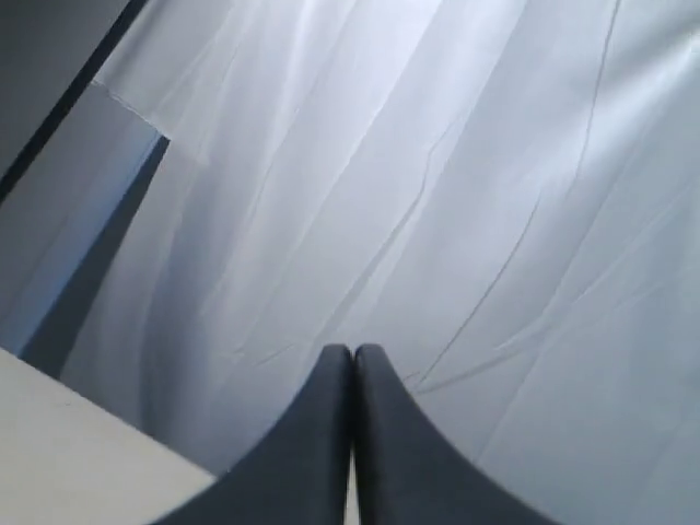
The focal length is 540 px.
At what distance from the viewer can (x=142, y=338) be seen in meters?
0.95

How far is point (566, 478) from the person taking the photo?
0.86 metres

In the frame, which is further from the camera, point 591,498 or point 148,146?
point 148,146

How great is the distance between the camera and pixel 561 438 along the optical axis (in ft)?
2.81

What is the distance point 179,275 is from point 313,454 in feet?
2.95

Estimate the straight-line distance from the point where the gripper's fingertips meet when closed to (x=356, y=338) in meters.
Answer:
0.76

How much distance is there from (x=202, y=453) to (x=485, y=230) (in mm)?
589

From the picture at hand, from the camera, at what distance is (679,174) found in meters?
0.85

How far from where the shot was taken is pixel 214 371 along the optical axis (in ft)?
2.94

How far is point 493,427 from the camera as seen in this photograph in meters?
0.86

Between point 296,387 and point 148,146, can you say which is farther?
point 148,146

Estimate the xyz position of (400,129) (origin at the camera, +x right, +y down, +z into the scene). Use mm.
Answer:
(84, -173, 856)

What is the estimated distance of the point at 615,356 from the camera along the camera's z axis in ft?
2.79

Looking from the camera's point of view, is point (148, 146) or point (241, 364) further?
point (148, 146)

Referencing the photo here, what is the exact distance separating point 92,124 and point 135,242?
271 millimetres

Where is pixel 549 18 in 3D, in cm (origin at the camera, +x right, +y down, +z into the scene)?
(31.4, -34.3, 84.7)

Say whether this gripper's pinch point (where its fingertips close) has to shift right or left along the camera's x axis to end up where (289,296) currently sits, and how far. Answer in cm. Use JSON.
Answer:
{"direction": "left", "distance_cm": 9.8}

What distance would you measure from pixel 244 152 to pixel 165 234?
0.20 m

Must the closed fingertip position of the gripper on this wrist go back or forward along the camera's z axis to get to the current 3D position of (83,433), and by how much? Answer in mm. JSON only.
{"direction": "forward", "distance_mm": 499}

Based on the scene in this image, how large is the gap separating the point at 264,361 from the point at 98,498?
373 millimetres

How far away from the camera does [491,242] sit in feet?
2.81

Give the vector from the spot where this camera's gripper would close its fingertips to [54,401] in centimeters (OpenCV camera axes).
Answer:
(-34.9, 16.2, 52.4)

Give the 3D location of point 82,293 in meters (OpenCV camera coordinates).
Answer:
(-0.519, 0.109, 1.062)

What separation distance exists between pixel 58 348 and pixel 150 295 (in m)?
0.25

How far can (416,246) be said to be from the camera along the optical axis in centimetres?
86.2
